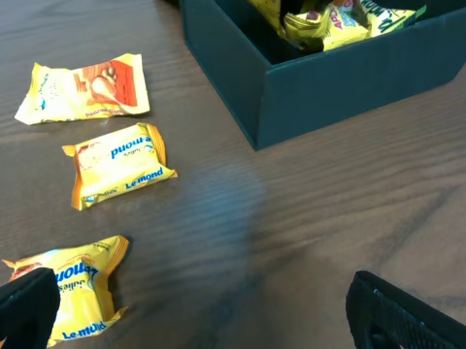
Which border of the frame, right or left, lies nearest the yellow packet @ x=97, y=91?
left

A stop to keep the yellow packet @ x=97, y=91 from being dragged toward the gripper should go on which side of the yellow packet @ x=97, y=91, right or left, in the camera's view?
right

